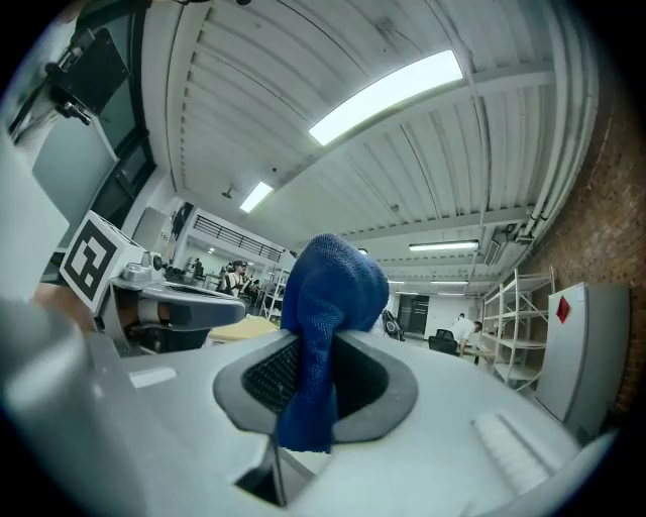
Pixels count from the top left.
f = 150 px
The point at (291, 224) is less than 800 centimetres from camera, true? Yes
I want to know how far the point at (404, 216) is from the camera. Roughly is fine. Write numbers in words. Two hundred twenty-nine centimetres
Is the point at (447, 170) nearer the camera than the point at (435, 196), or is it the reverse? The point at (447, 170)
